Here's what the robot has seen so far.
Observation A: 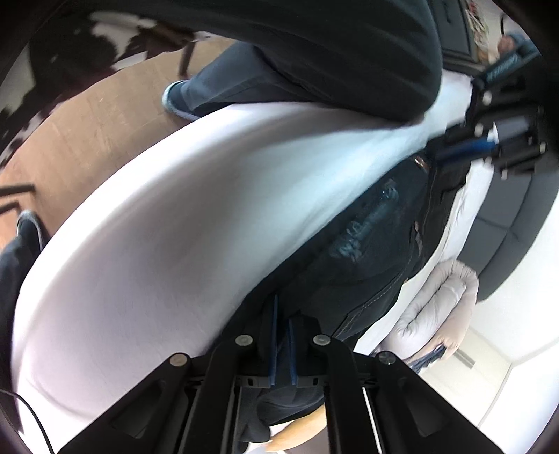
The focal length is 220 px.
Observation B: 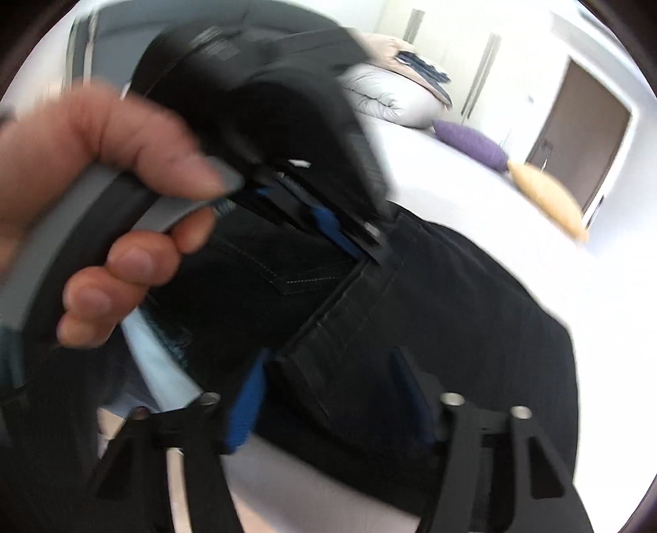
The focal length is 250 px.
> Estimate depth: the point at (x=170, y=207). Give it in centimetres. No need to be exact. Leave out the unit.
8
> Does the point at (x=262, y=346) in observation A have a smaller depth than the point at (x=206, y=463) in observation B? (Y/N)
N
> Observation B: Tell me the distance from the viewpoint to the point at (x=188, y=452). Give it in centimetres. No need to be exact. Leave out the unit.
5
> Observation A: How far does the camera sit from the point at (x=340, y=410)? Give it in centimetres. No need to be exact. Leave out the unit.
4
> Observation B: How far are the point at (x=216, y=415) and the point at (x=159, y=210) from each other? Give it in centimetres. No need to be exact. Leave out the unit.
7
